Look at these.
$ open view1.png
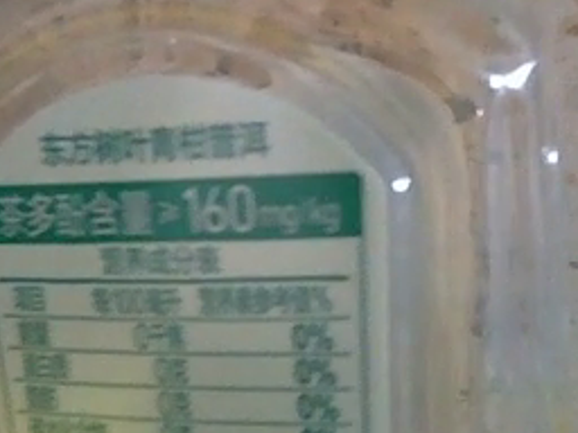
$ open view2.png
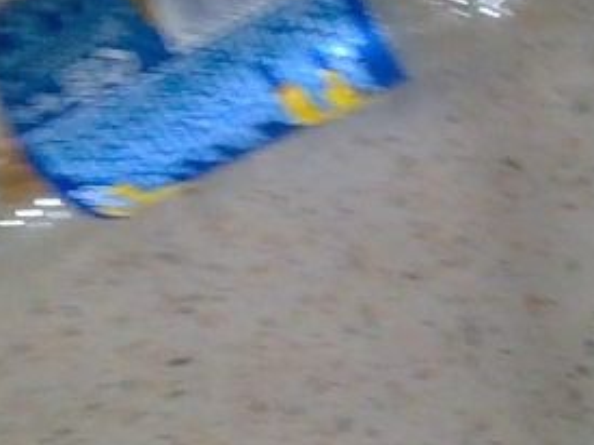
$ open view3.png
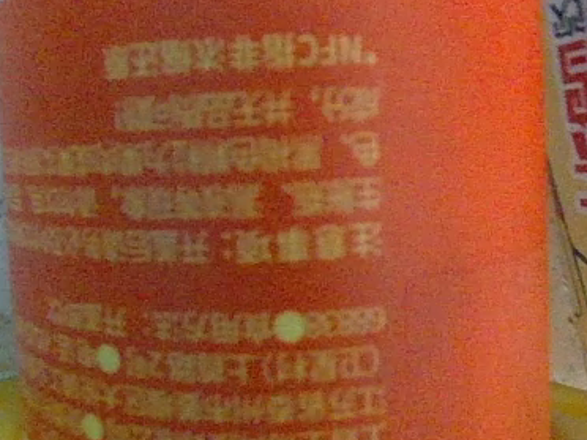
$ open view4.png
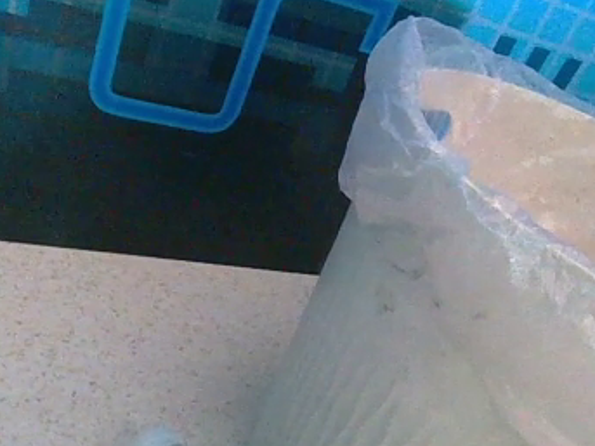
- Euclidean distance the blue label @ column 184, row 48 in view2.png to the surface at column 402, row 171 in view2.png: 0.072 metres
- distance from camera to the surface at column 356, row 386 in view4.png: 0.348 metres
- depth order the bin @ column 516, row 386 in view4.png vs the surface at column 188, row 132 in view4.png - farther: The surface at column 188, row 132 in view4.png
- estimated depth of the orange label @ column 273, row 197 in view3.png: 0.049 metres
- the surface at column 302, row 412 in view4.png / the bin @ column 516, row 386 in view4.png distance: 0.153 metres
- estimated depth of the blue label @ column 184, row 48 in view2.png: 0.162 metres
